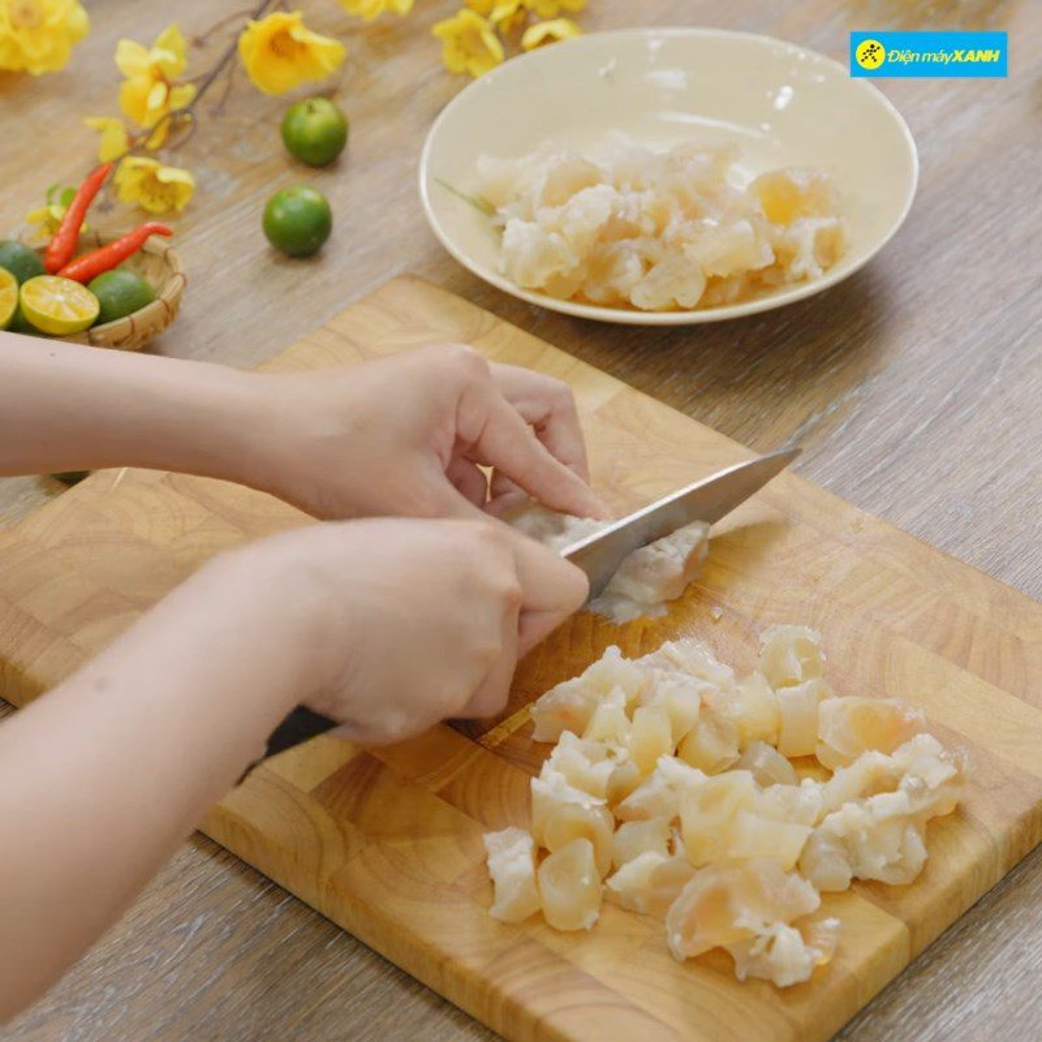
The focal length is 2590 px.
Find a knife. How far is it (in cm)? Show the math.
Location: (603, 554)
Edge pixels: (244, 776), (795, 448)
Apparent size = sqrt((795 - 244)^2 + (776 - 448)^2) = 641 px
True size ≈ 25.9 cm
Distance = focal length * true size / apparent size = 2590 * 25.9 / 641 = 104.7 cm
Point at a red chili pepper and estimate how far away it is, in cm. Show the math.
Location: (112, 252)
Edge pixels: (64, 278), (166, 224)
Apparent size = sqrt((166 - 64)^2 + (278 - 224)^2) = 115 px
True size ≈ 5.4 cm
Distance = focal length * true size / apparent size = 2590 * 5.4 / 115 = 121.6 cm
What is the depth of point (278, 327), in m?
1.236
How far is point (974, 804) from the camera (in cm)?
96.5
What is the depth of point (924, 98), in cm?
135.9
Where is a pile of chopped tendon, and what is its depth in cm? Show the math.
Location: (719, 801)
Edge pixels: (485, 840), (961, 778)
Apparent size = sqrt((961 - 485)^2 + (840 - 778)^2) = 480 px
True size ≈ 17.6 cm
Distance = focal length * true size / apparent size = 2590 * 17.6 / 480 = 95.0 cm
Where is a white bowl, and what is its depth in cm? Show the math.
Location: (666, 115)
Edge pixels: (427, 138), (908, 134)
Apparent size = sqrt((908 - 427)^2 + (138 - 134)^2) = 481 px
True size ≈ 24.3 cm
Distance = focal length * true size / apparent size = 2590 * 24.3 / 481 = 130.8 cm
